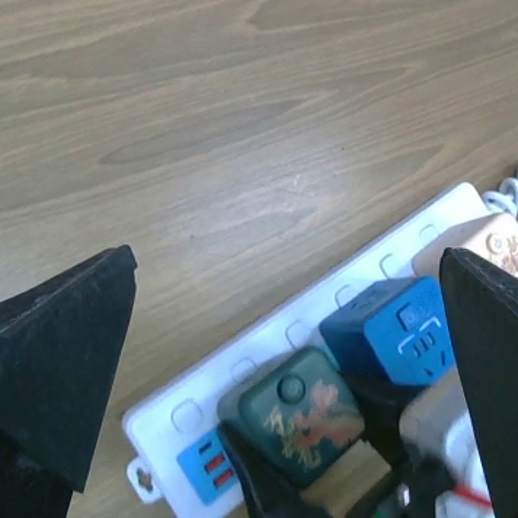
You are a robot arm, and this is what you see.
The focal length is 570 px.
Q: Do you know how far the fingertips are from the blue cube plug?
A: approx 203 mm
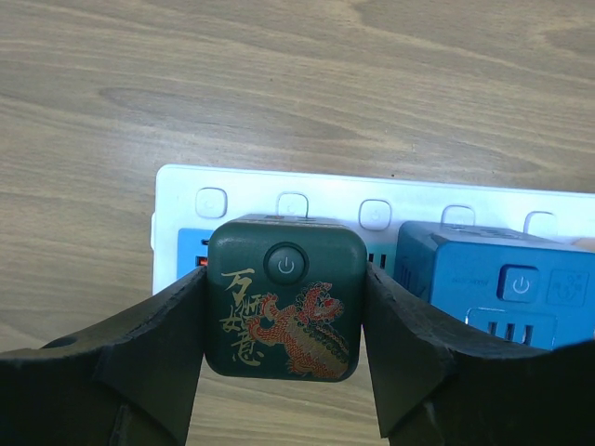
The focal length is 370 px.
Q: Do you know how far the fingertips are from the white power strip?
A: approx 71 mm
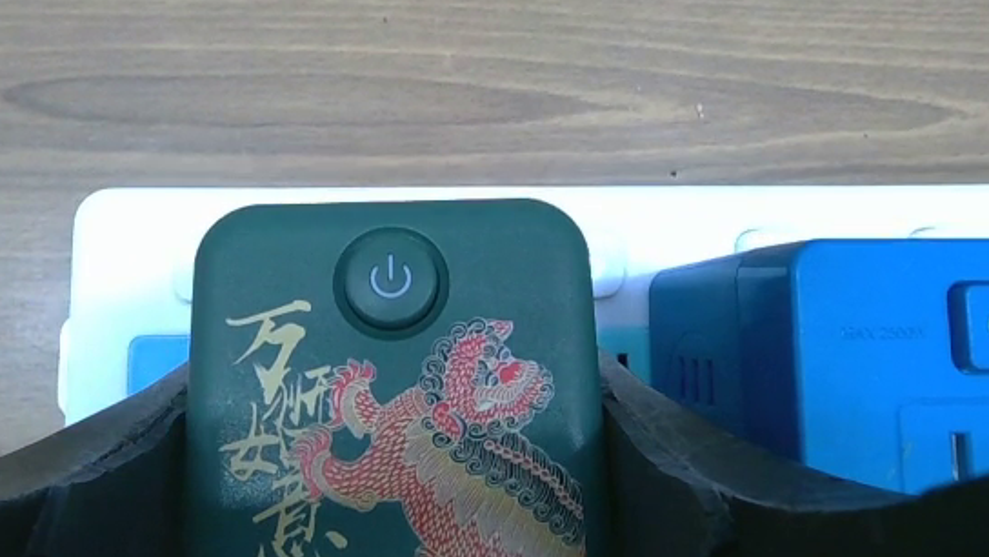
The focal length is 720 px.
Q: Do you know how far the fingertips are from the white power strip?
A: approx 63 mm
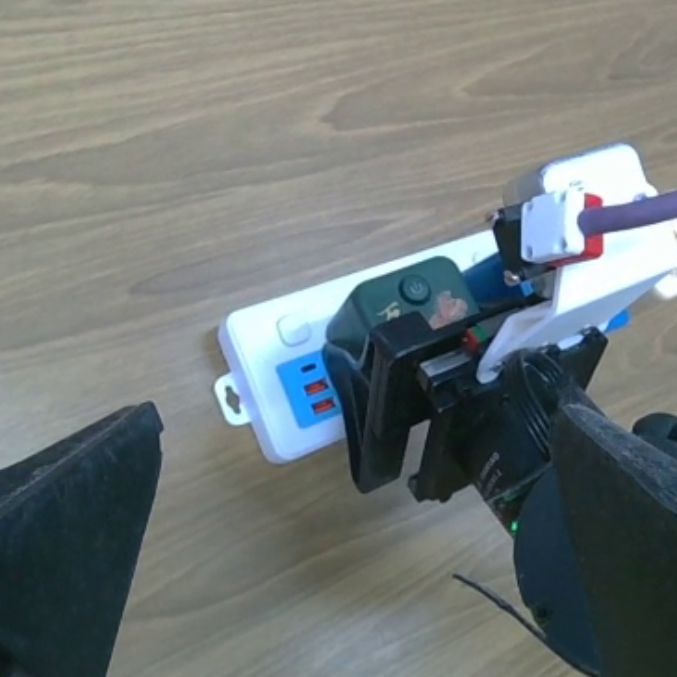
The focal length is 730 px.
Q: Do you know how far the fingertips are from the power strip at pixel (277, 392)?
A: approx 213 mm
